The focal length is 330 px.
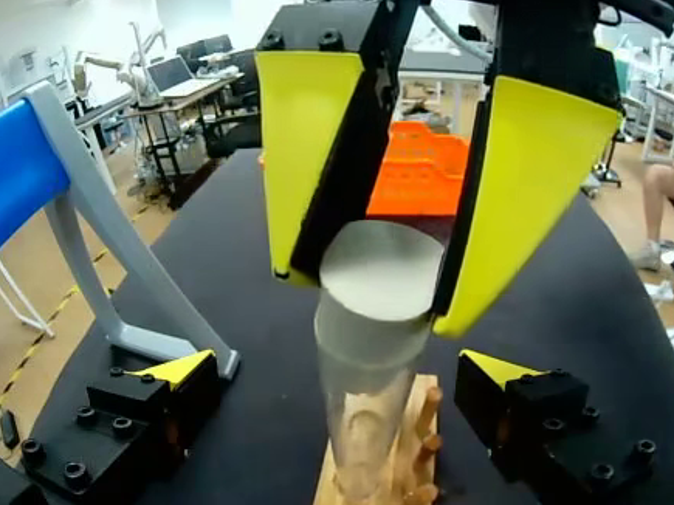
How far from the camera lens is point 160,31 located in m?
2.367

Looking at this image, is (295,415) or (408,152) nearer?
(295,415)

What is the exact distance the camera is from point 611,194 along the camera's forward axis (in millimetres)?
1779

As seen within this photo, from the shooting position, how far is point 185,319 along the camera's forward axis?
231 mm

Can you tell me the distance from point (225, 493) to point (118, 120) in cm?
505.1

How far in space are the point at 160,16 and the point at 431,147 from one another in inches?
254.29

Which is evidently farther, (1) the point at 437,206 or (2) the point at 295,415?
(1) the point at 437,206

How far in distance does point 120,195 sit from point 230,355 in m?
2.833

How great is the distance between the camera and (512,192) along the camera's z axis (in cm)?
6.9

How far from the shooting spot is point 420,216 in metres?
0.438

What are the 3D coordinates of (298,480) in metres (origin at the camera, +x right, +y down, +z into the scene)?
(-0.028, 0.170, 0.200)

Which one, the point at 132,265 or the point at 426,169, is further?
the point at 426,169

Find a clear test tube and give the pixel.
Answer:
(369,350)

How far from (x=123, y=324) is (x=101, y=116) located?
2.764m

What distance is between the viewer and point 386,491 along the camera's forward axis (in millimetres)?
174

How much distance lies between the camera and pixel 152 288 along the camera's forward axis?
8.15 inches

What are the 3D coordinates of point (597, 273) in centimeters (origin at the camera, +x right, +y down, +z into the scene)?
(32.6, 3.1, 31.7)

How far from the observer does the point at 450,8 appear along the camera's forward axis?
354.6 cm
